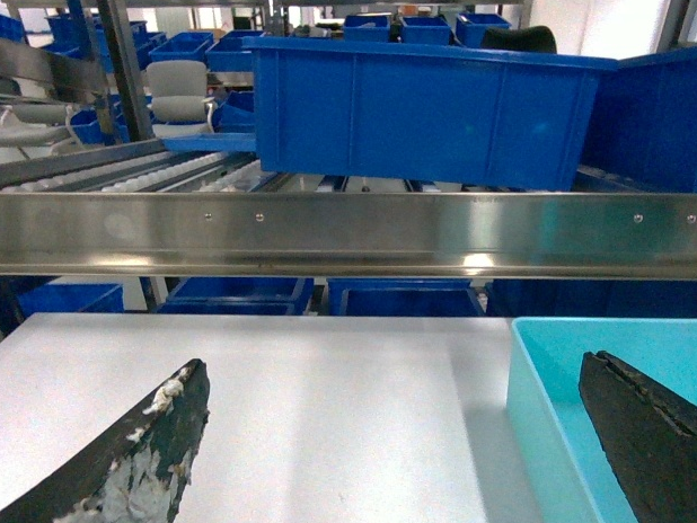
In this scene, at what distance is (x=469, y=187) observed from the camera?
2.104ft

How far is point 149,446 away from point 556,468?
303mm

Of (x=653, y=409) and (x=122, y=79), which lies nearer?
(x=653, y=409)

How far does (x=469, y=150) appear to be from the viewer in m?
0.613

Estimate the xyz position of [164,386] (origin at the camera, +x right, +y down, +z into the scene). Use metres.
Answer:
(-0.035, 0.024, 0.087)

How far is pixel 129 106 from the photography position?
1.148m

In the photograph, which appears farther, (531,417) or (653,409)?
(531,417)

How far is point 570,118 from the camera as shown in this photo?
0.588m

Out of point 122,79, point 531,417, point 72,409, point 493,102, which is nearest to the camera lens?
point 531,417

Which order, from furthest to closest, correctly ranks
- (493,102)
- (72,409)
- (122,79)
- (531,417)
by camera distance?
(122,79)
(493,102)
(72,409)
(531,417)

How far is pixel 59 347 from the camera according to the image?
21.54 inches

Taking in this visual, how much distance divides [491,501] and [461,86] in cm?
47.4

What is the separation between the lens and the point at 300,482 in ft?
1.237

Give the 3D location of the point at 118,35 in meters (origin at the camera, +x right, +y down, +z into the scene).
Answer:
(-0.540, -0.533, 1.086)

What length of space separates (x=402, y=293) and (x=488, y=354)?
2.304 feet

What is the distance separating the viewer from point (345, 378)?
48.9 cm

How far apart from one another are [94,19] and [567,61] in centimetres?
111.7

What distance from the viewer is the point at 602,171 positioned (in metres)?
0.652

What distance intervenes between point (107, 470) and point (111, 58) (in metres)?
1.274

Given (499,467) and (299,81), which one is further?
(299,81)

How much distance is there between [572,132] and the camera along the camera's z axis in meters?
0.595

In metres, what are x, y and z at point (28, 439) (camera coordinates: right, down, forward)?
(-0.298, 0.166, 0.425)

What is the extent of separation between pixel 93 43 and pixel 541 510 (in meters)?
1.307
